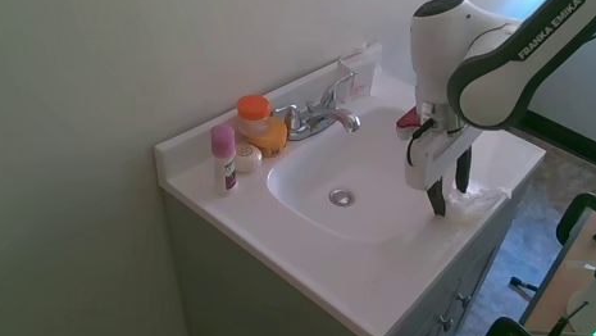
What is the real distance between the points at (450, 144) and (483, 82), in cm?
20.4
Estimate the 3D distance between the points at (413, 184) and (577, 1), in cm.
34.2
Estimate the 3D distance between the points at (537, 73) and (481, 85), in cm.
6.3
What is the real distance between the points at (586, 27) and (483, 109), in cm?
13.8
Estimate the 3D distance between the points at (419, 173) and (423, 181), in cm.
1.4
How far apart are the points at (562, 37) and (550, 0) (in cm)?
4.1
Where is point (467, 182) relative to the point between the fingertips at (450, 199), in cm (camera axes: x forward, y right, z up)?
0.5, 3.0, 3.0
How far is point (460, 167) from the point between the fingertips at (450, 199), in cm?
5.9
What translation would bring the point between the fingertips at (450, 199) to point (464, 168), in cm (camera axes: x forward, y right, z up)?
-1.3, 2.2, 5.4
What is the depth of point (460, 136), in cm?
81.3
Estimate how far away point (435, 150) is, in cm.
76.6
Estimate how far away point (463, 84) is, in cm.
61.2
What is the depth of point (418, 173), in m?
0.758
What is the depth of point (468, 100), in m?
0.615
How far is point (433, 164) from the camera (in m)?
0.771
